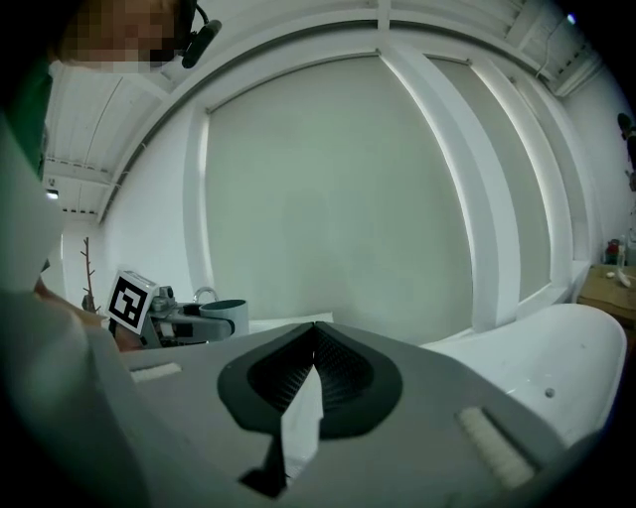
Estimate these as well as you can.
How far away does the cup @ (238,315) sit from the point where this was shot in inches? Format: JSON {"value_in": 8.1}
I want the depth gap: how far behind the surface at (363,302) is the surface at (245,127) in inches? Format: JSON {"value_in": 6.7}
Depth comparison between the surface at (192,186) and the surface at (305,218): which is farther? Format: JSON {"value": "surface at (192,186)"}
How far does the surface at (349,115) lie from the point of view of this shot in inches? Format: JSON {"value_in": 25.5}
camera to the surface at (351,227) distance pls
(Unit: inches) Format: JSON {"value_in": 25.8}
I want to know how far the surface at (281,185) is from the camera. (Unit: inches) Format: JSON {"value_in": 29.0}
